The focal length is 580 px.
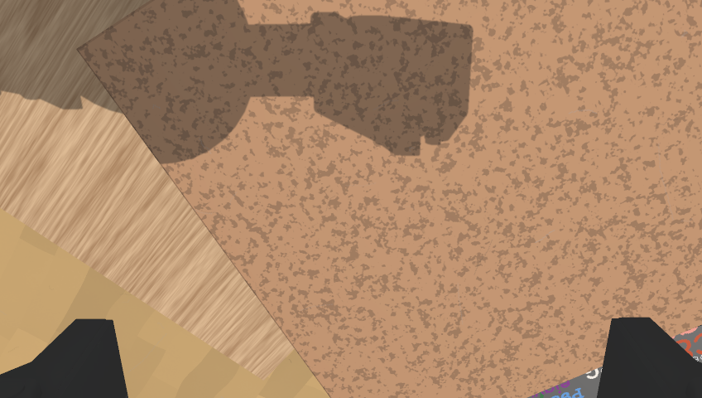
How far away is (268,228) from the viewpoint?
199 millimetres

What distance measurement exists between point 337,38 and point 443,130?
0.044m

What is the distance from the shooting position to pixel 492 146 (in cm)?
18.7

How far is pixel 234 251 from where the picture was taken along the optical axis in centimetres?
20.2

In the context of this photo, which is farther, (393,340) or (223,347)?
(223,347)

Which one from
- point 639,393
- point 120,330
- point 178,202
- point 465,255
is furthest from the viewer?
point 120,330

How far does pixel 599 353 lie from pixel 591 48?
0.112m

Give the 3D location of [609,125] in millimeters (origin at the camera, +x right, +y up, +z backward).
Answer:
(82, 23, -183)

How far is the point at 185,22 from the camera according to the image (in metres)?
0.174

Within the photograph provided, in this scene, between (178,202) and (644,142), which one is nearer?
(644,142)

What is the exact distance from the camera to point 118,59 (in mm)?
178

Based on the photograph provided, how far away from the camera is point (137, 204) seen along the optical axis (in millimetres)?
227

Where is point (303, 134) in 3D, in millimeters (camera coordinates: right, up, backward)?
(-15, 21, -186)

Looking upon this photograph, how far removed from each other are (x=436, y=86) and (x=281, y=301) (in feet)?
0.306

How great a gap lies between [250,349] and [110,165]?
97 mm

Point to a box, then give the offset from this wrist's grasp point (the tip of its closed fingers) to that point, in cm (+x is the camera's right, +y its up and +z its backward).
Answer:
(433,174), offset (2.5, 4.1, -7.5)

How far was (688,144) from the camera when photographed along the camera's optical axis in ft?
0.608

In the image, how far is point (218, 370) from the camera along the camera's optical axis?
25.8 centimetres
